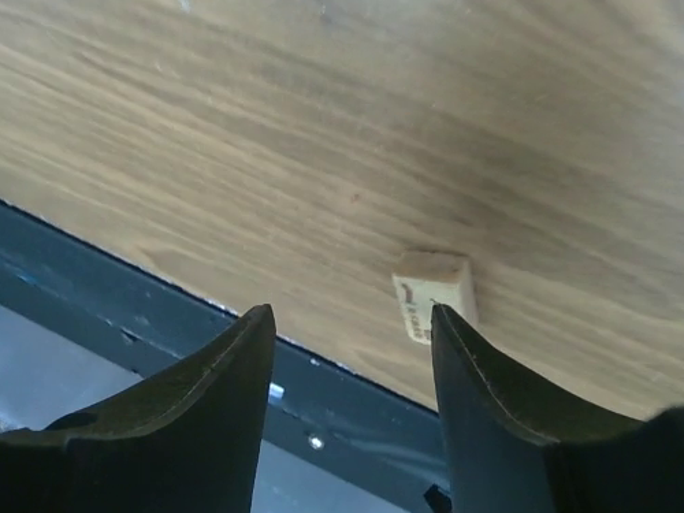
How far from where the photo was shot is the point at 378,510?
357 mm

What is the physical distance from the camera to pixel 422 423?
0.25 meters

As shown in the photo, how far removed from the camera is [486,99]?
12.4cm

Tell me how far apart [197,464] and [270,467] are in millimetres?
329

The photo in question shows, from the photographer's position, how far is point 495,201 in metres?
0.14

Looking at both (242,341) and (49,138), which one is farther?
(49,138)

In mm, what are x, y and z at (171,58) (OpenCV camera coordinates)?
(-50, -58, 159)

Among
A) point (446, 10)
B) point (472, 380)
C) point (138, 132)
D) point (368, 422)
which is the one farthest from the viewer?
point (368, 422)

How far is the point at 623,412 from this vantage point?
0.599 ft

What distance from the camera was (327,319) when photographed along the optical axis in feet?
0.73

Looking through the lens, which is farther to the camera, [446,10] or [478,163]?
[478,163]

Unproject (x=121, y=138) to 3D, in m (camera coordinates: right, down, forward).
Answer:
(-0.080, -0.043, 0.197)

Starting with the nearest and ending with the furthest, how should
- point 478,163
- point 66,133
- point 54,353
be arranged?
point 478,163, point 66,133, point 54,353

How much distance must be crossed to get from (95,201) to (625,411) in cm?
22.6

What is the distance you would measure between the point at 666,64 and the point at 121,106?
16.2cm

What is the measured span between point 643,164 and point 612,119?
1.4cm

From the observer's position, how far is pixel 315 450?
328 millimetres

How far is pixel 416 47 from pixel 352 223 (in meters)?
0.07

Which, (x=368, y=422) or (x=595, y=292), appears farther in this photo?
(x=368, y=422)

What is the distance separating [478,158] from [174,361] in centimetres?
24.8

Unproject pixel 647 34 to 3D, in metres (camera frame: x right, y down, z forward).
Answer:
(0.060, -0.043, 0.100)

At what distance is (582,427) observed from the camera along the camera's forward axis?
0.06 m

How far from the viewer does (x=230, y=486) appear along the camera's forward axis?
4.07 inches
